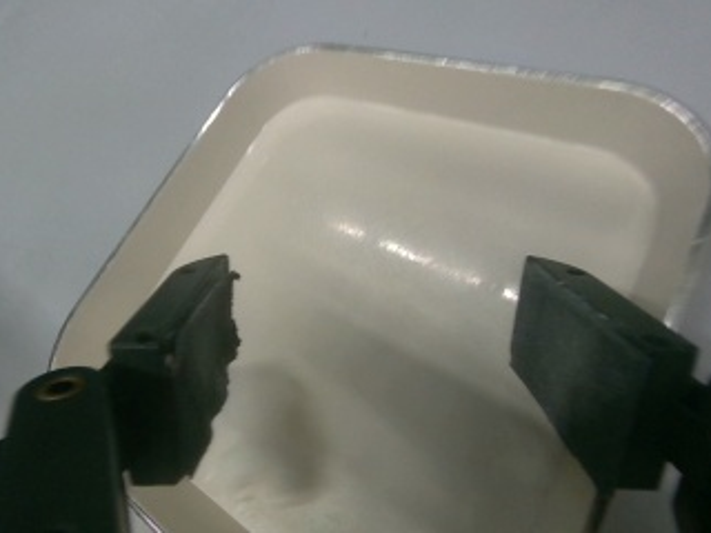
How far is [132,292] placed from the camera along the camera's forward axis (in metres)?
0.161

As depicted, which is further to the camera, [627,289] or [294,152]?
[294,152]

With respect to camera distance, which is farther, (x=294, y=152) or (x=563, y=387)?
(x=294, y=152)

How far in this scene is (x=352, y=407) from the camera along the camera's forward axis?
5.01 inches

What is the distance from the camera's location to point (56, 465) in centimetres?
5.0

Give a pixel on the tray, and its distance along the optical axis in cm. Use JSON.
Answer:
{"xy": [478, 187], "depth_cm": 14.5}

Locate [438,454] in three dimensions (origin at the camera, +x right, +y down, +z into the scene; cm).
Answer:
(2.0, 4.5, 11.6)

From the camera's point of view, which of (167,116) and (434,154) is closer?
(434,154)

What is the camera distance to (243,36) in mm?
221

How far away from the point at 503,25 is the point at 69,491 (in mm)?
184

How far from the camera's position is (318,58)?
0.562 ft

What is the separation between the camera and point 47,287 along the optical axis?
188 millimetres

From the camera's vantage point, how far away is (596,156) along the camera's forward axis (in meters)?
0.136

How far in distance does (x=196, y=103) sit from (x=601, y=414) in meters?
0.197

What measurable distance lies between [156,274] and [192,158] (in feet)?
0.140

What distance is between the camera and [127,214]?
7.54 inches

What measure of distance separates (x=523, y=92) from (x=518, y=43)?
0.128ft

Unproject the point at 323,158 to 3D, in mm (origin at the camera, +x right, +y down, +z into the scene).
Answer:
(-12, -38, 169)
